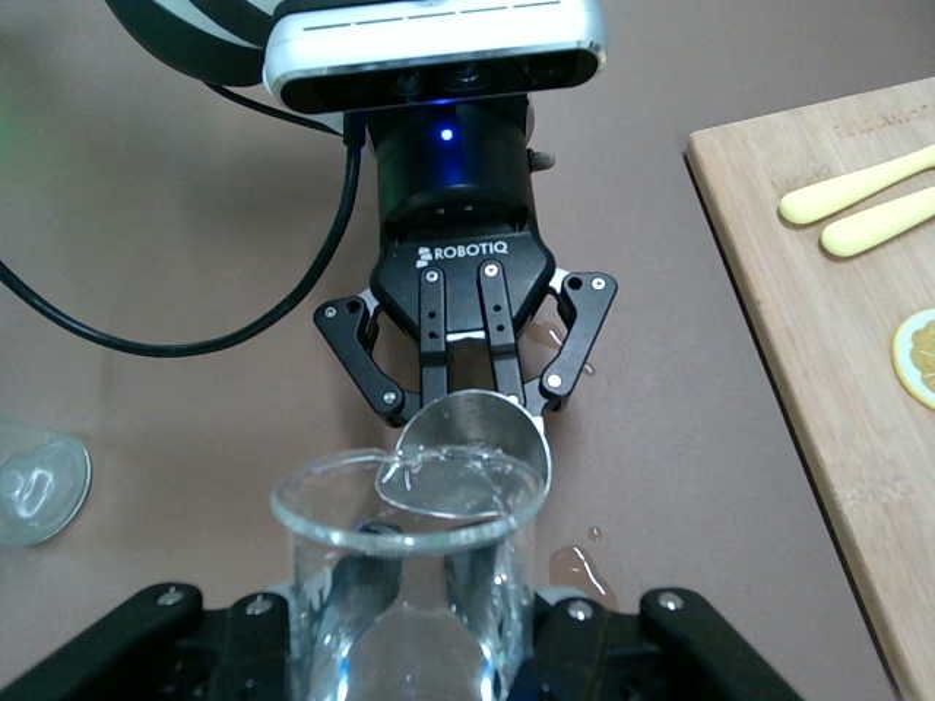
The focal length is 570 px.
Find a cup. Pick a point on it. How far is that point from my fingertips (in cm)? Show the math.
Where the fingertips would meet: pixel (433, 558), depth: about 16.4 cm
Cup: pixel (44, 463), depth: about 32.3 cm
Ahead = object depth - fingertip depth = 32.3 - 16.4 = 15.9 cm
Right of the fingertips: about -23.6 cm
Down from the fingertips: about 0.4 cm
Straight-line distance = sqrt(ahead^2 + right^2 + down^2) = sqrt(15.9^2 + (-23.6)^2 + 0.4^2) = 28.5 cm
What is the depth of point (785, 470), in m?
0.297
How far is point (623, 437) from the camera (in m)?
0.315
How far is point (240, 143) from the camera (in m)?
0.437
